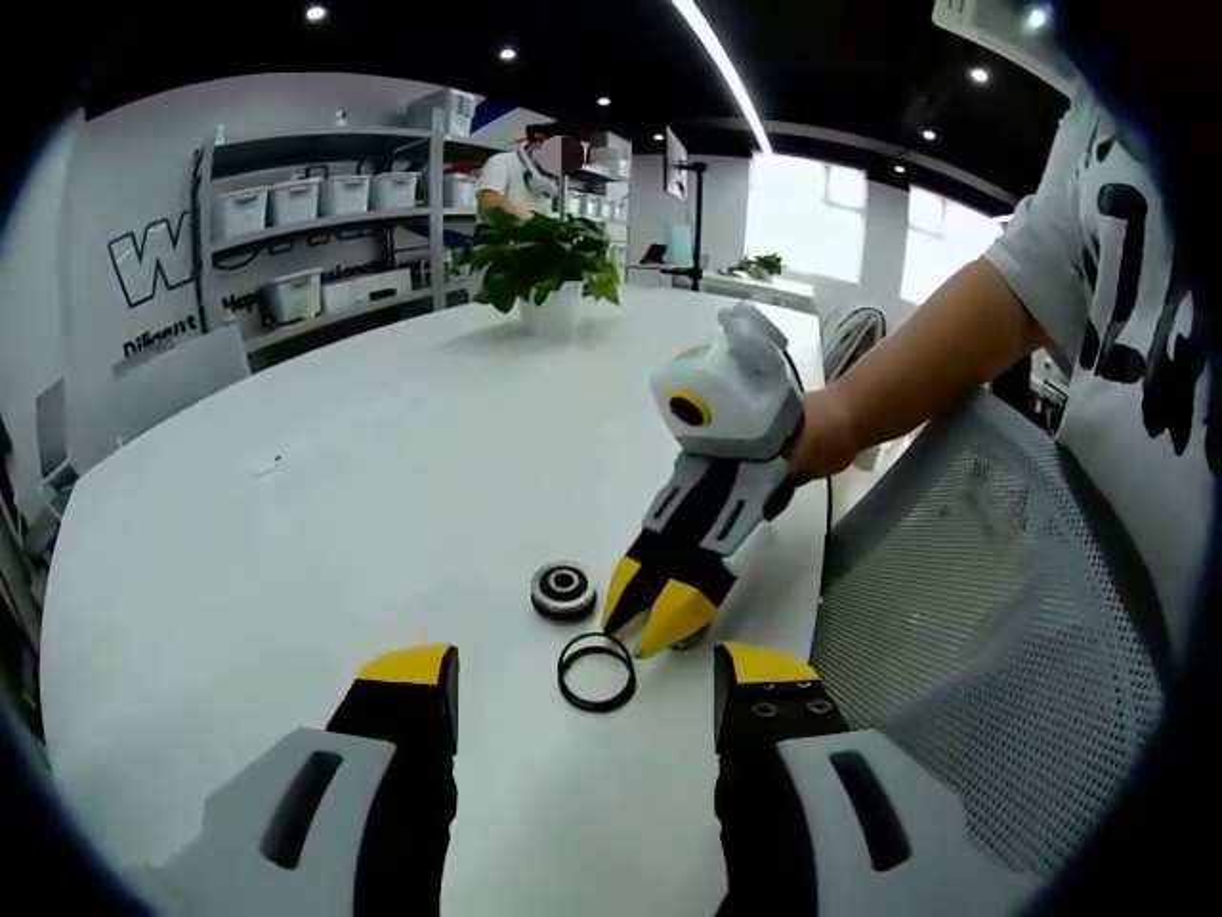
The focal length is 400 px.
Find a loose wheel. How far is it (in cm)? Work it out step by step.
Pixel: (564, 591)
Opposite edges: (529, 592), (596, 592)
Span in the image = 596 - 529 = 67 px
True span: about 4.3 cm
Depth = focal length * true span / span in the image = 400 * 4.3 / 67 = 25.7 cm
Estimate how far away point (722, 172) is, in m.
4.381
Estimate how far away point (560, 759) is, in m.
0.168
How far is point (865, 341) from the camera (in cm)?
79.2
